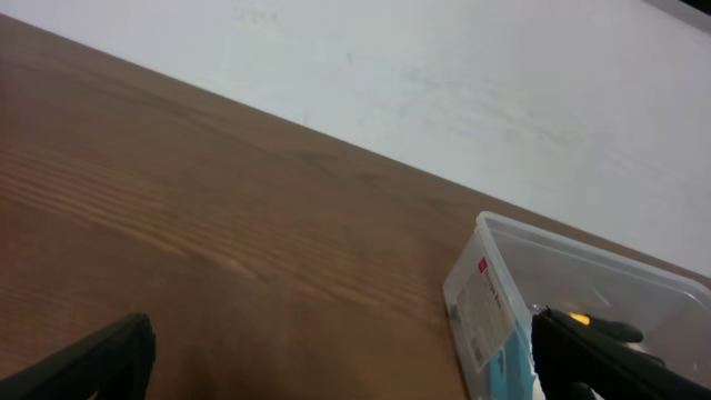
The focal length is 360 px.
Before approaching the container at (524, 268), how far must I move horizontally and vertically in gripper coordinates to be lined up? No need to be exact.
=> 18 cm to the right; 17 cm down.
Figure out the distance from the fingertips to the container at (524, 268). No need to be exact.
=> ~35 cm.
